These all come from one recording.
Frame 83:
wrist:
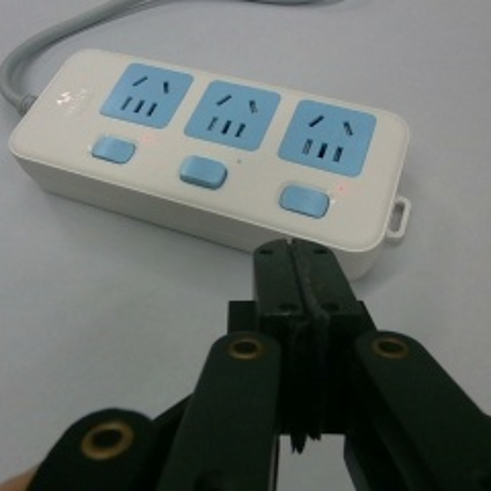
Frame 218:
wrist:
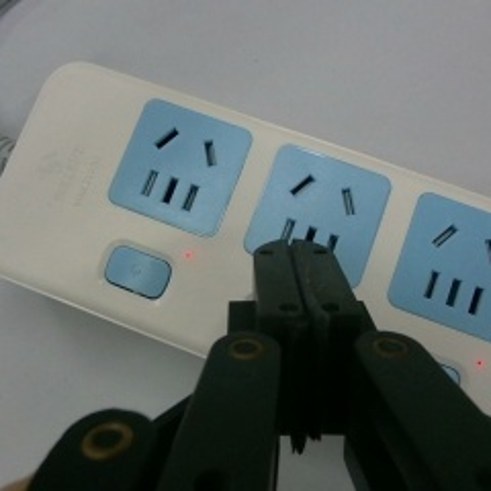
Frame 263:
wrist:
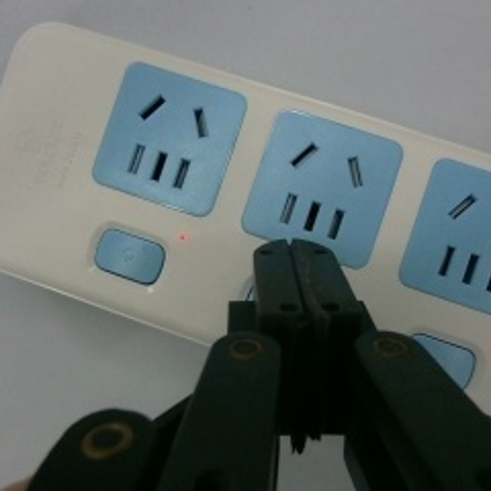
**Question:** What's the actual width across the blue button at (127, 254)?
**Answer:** It measures about 1.1 cm.

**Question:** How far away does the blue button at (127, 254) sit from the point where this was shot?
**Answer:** It's roughly 11.7 cm from the lens.

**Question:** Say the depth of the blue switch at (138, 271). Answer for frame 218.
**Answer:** 12.5 cm, roughly.

